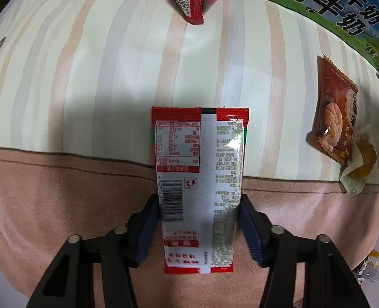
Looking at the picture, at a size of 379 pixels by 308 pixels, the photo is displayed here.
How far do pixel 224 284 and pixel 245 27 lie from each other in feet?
0.707

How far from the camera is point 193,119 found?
0.095m

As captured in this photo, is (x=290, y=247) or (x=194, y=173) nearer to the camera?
(x=290, y=247)

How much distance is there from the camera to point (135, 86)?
0.097 m

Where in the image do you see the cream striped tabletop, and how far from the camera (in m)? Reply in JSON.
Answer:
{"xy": [93, 58], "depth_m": 0.091}

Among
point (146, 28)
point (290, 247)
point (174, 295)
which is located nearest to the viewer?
point (290, 247)

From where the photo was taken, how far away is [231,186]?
9.9 cm

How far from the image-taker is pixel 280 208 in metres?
0.111

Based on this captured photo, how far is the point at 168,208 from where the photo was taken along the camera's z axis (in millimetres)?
103

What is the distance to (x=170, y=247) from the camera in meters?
0.106

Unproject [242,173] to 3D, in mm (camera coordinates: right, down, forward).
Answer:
(33, 12, 99)

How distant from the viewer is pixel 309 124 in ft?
0.340

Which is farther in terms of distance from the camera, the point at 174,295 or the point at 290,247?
the point at 174,295

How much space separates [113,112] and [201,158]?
0.064 m

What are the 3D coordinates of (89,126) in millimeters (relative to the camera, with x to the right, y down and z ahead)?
(-69, -18, 98)

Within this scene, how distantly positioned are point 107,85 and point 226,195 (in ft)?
0.346

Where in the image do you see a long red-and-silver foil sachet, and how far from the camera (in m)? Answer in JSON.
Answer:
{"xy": [199, 186], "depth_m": 0.100}

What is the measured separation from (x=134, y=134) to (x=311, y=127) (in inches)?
5.13

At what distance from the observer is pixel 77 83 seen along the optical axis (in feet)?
0.304
